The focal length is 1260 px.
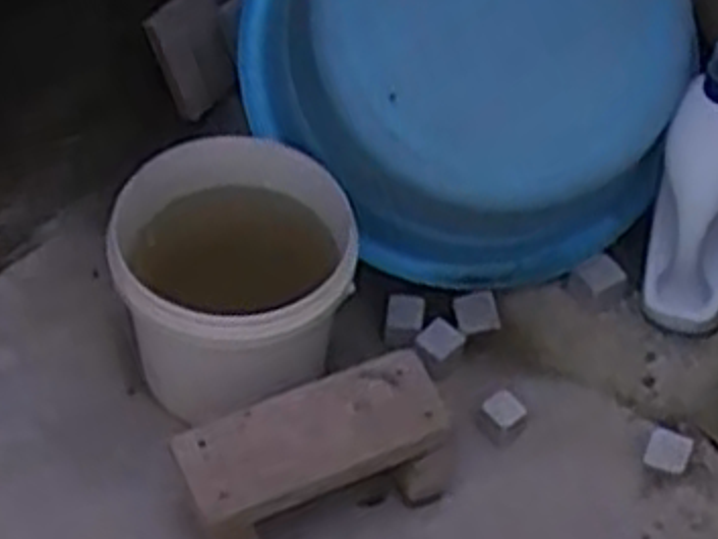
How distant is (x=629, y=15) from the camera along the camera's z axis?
4.582 ft

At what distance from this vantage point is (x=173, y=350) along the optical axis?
1.329 meters

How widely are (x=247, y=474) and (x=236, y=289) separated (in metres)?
0.319

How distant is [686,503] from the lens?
1403 millimetres

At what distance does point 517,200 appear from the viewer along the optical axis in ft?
4.647

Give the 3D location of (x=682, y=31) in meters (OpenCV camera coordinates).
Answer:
(0.358, -0.263, 1.403)

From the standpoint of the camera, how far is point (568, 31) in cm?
140.4

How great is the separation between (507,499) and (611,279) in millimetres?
294

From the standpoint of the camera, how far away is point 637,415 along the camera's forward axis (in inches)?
56.44

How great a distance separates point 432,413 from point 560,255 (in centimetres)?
36.8

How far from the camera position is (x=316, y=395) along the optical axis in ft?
4.275

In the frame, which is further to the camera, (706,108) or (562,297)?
(562,297)

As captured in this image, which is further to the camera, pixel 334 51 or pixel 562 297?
pixel 562 297

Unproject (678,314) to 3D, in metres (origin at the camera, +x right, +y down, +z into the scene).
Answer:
(0.372, 0.052, 1.464)

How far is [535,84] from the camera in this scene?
4.615ft

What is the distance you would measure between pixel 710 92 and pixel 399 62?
1.103ft

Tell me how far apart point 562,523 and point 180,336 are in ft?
1.548

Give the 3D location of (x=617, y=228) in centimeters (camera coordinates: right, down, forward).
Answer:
(32.1, -5.0, 156.6)

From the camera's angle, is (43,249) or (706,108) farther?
(43,249)

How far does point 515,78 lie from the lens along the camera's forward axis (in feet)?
4.611

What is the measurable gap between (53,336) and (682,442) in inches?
29.39
